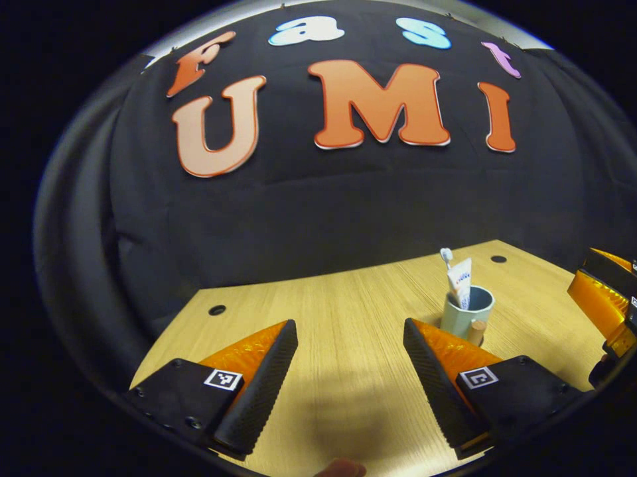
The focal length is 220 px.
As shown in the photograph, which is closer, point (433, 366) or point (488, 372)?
point (488, 372)

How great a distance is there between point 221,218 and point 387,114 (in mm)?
474

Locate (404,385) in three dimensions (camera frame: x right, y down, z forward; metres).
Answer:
(0.108, 0.228, 0.205)

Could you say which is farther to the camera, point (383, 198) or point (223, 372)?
point (383, 198)

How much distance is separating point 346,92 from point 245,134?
246mm

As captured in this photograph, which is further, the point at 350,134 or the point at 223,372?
the point at 350,134

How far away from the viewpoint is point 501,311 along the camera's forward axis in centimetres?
25.6

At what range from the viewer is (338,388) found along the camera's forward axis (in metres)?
0.229

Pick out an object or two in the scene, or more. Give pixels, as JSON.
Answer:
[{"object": "cup", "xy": [464, 314]}]

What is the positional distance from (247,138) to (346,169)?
235mm

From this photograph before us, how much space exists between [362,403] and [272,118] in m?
0.597

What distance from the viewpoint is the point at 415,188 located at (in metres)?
0.451

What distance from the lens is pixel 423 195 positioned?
455 millimetres

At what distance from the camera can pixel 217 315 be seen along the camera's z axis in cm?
45.3

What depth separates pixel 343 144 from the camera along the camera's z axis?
42.0 cm

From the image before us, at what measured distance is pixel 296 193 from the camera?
465mm

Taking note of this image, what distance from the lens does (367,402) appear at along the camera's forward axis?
0.192m

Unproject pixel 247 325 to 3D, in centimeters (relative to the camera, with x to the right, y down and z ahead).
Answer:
(-15.8, 20.9, 40.5)
